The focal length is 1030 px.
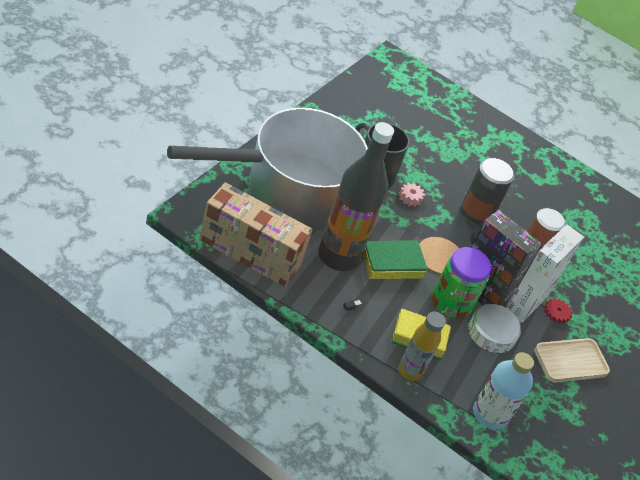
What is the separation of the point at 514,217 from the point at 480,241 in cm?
26.6

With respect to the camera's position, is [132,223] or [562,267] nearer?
[562,267]

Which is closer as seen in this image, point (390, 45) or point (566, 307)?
point (566, 307)

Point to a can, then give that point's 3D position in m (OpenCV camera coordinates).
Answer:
[486,190], at (0.303, -0.090, 1.881)

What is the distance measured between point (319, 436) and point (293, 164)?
27.28 inches

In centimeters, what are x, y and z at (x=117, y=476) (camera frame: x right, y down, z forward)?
(-30.3, 35.3, 154.4)

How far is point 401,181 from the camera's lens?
6.519 ft

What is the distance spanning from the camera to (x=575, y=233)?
1.748m

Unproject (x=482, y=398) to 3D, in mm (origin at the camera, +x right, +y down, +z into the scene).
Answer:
(256, 249, 1626)

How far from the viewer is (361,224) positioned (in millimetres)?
1709

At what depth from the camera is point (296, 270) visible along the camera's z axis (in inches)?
69.58

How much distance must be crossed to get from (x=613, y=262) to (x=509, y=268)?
33.8 cm

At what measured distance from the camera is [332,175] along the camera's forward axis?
1945 millimetres

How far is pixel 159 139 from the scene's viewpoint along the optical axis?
2.832 meters

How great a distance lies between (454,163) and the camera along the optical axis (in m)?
2.057

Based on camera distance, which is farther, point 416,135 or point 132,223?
point 132,223

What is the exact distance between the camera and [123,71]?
9.793 feet

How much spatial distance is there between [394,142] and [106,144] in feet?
3.556

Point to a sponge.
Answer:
[394,260]
